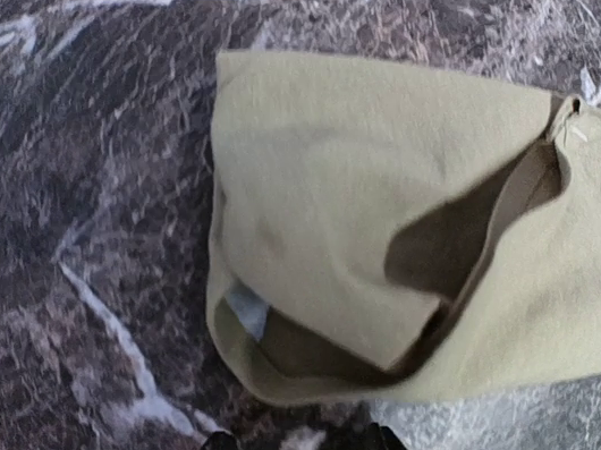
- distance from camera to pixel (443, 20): 107 mm.
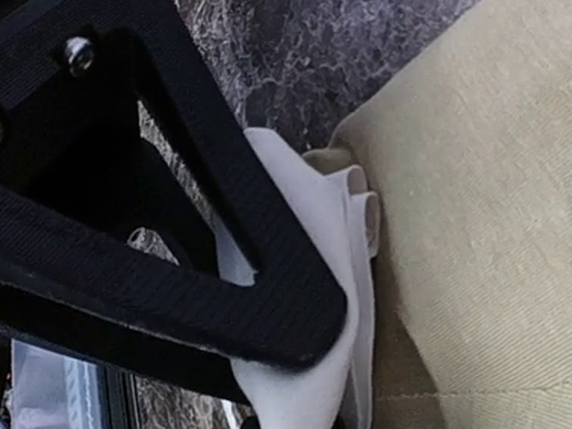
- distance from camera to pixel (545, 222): 67 mm.
